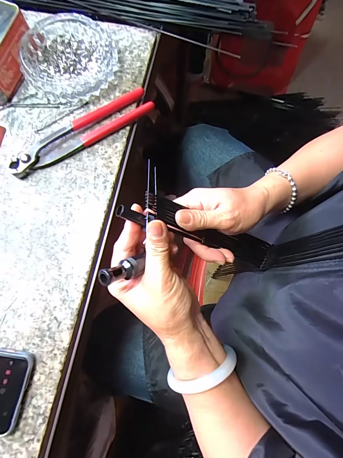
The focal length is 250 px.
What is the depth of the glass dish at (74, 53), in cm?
33.5
